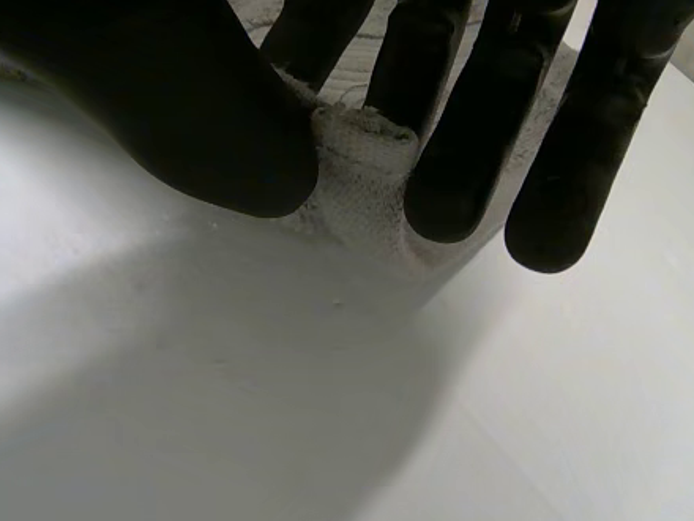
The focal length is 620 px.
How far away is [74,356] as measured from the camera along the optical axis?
0.446ft

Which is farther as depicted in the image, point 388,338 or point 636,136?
point 636,136

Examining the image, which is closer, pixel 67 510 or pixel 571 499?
pixel 67 510

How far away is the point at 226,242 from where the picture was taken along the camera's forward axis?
177 millimetres

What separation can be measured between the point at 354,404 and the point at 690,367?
166mm

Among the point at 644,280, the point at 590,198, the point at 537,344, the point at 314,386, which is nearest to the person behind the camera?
the point at 590,198

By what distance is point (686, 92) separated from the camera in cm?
54.7

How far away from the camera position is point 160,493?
0.418 feet

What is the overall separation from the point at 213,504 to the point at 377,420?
5.0cm

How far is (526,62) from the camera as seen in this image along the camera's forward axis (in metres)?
0.13

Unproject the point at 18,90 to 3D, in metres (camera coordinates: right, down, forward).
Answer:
(-0.093, -0.048, 0.174)

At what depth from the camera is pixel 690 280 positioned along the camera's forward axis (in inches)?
11.89

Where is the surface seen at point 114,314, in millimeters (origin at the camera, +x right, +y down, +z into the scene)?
(-55, 13, 146)

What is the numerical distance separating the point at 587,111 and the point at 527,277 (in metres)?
0.13

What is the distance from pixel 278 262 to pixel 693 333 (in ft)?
0.65

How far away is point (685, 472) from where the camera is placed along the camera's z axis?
21.3 centimetres

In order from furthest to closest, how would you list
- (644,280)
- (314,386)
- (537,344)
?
(644,280)
(537,344)
(314,386)

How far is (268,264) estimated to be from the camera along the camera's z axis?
0.589ft

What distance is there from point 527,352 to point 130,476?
136 mm

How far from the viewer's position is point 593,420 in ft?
0.68

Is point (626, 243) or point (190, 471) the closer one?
point (190, 471)

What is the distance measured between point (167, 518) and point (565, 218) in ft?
0.32

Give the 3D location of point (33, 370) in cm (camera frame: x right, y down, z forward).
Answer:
(-6.5, 2.3, 13.0)
